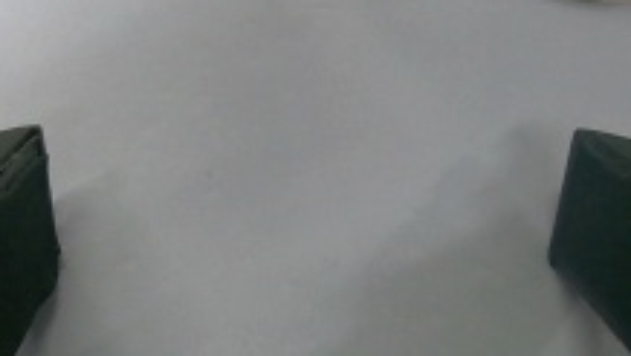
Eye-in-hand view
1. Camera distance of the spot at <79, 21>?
11.8 centimetres
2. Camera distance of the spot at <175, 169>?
10.7 centimetres
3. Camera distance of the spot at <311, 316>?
9.9 centimetres
